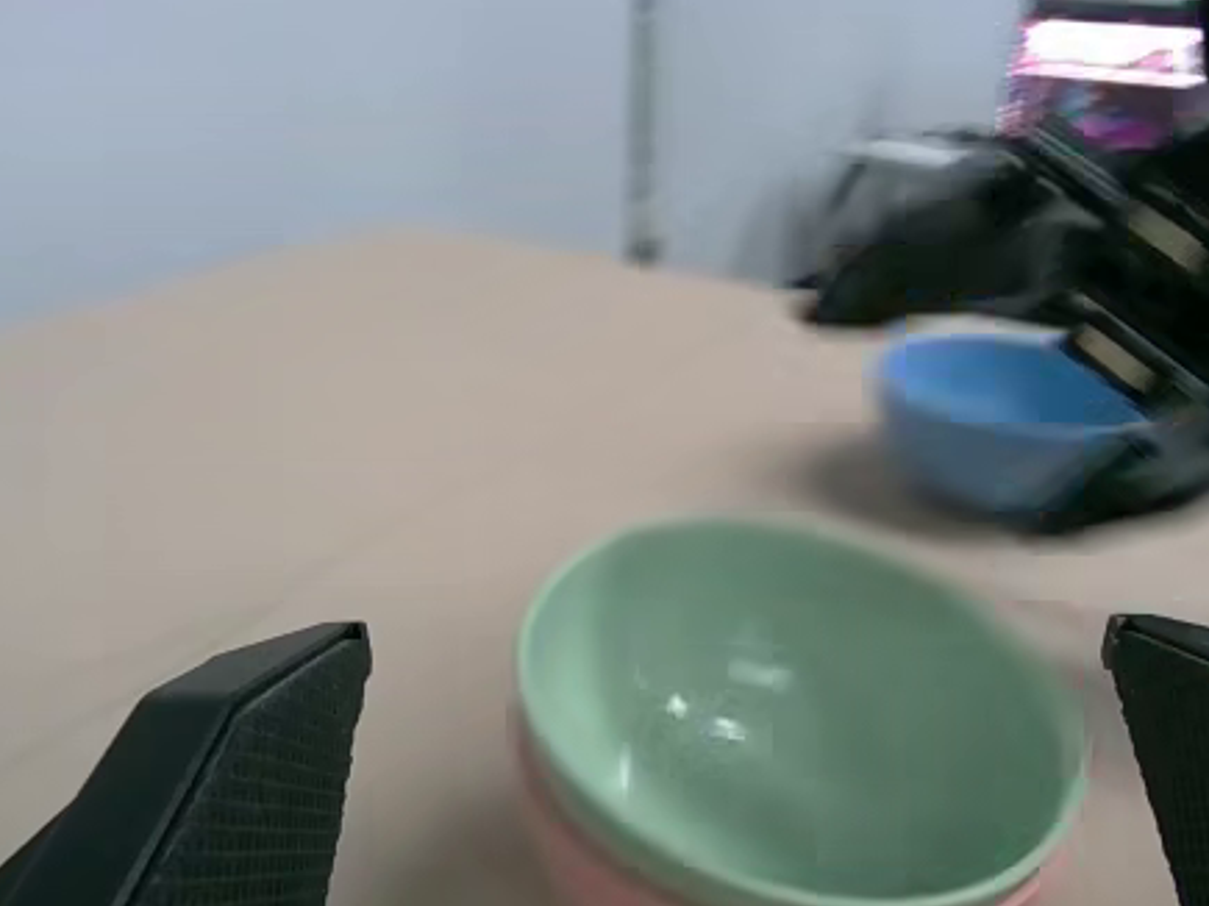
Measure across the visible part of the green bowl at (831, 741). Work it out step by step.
Actual size ~ 12.5 cm
Edges: (518, 649), (1073, 812)
Size in pixels = sqrt((1073 - 518)**2 + (812 - 649)**2) = 578 px
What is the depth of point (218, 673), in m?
0.082
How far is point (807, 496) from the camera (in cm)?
48.0
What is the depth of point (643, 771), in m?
0.287
